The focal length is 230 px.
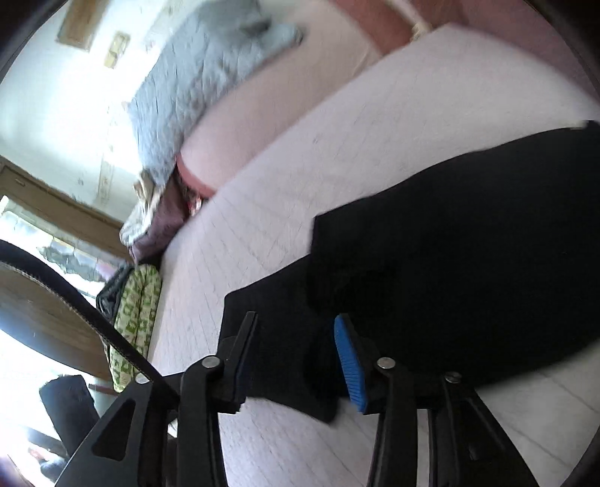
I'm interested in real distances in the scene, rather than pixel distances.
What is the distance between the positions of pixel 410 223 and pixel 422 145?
10.0 cm

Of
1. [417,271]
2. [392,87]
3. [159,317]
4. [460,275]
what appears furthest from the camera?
[159,317]

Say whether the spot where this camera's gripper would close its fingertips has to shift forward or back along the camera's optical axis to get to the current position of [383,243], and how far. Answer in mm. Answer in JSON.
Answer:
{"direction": "forward", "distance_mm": 29}

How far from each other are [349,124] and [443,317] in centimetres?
28.5

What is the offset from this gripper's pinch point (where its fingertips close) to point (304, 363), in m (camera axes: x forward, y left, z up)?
(0.042, -0.005, -0.049)

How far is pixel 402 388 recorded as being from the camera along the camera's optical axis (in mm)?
61

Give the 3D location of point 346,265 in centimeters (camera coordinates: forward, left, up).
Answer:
(17.6, -3.9, -0.6)

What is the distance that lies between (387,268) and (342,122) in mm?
260

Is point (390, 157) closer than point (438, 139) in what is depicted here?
No

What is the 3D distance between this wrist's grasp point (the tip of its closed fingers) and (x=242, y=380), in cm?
6.0

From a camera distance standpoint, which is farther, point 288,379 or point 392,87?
point 392,87

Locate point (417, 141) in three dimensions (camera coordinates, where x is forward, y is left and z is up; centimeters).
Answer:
(18.7, -12.1, 11.6)

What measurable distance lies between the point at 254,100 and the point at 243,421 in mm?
609

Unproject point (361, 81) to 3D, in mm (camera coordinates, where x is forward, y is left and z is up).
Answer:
(327, -122, 330)

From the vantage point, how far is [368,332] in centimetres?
14.4

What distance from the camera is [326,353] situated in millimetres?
164

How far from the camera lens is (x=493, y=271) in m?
0.10

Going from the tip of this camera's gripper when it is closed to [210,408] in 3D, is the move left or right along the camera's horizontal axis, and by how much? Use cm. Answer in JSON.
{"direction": "left", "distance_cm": 2.7}

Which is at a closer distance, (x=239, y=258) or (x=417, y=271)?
(x=417, y=271)

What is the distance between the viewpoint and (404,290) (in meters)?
0.14

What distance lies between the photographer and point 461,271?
113mm

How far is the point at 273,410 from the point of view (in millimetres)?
184

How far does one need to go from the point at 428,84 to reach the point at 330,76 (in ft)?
0.86

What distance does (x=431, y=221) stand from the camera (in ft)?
0.44

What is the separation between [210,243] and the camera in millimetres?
501

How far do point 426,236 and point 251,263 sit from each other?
245mm

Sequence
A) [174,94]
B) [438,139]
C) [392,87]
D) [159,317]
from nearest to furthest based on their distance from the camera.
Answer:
[438,139], [392,87], [174,94], [159,317]
